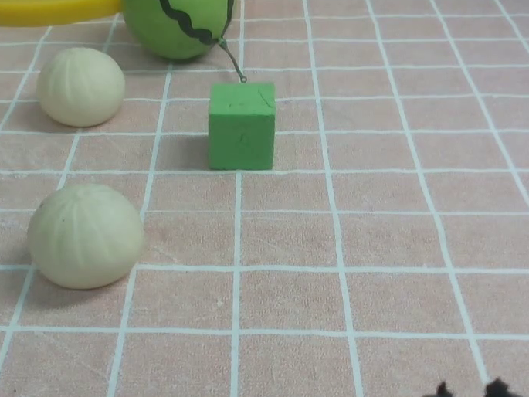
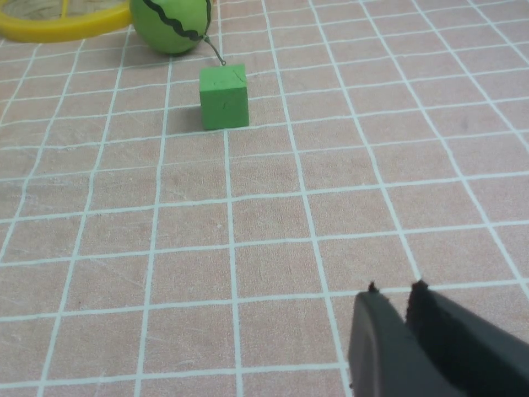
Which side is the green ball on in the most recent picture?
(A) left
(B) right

(A)

